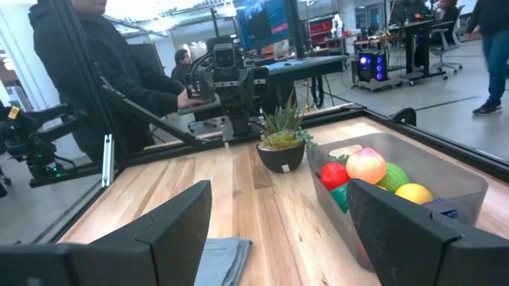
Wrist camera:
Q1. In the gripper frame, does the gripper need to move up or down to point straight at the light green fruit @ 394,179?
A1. The gripper should go down.

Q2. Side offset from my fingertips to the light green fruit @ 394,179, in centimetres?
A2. Maybe 18.6 centimetres right.

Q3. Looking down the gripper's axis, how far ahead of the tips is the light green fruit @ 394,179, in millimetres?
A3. Still 228 millimetres.

